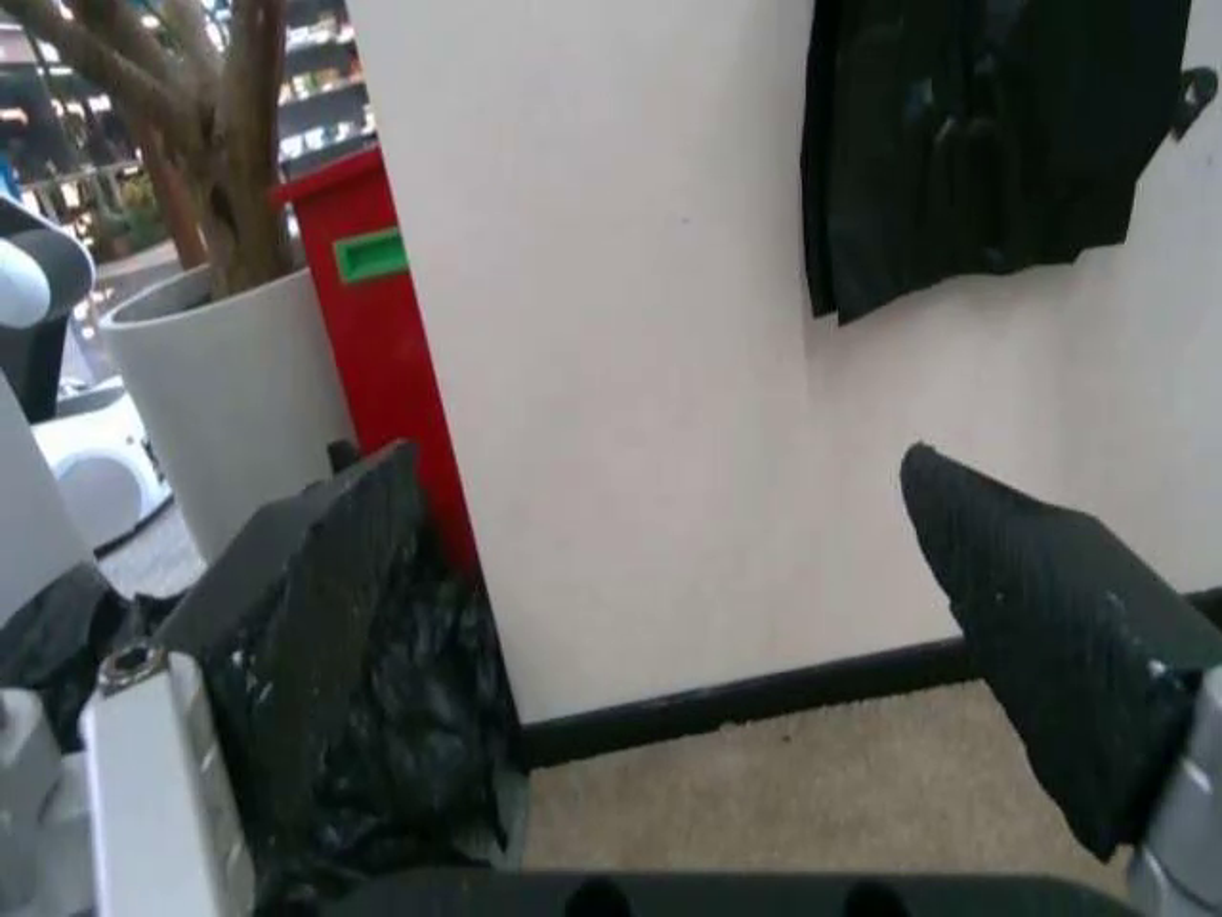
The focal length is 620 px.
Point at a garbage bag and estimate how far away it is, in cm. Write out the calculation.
Position in the image: (982, 134)
Edges: (802, 161), (1146, 161)
Size in the image = 1146 - 802 = 344 px
True size ≈ 29.7 cm
Distance from the camera = focal length · true size / size in the image = 620 · 29.7 / 344 = 53.5 cm
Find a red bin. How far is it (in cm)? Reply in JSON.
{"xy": [340, 201], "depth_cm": 72.7}
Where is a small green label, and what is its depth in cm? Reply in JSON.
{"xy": [371, 256], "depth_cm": 74.5}
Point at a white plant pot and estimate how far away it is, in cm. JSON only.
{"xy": [231, 381], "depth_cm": 81.3}
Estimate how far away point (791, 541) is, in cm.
72.3
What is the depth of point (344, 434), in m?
0.877
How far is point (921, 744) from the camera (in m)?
0.737
